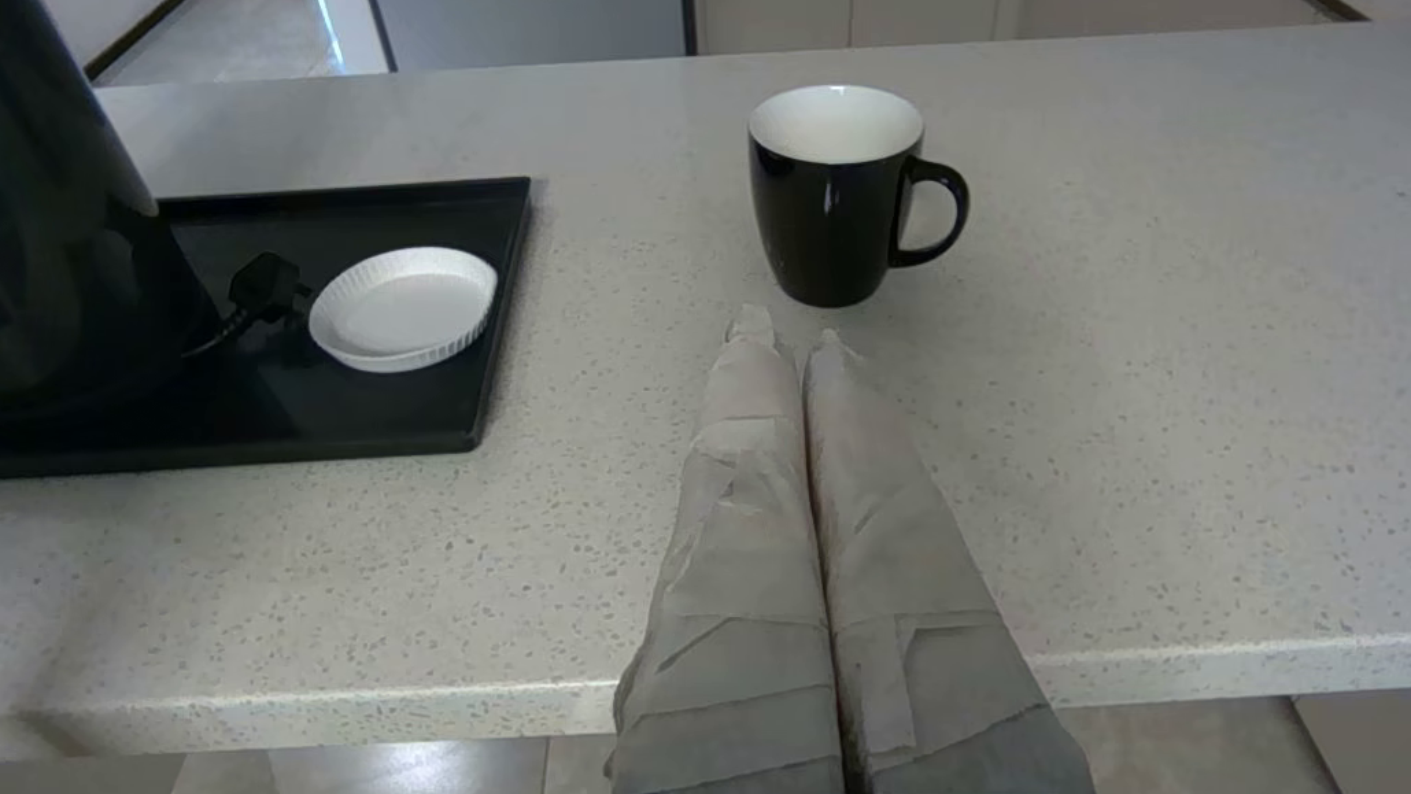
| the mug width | 0.095 m. |
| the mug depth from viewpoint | 0.427 m. |
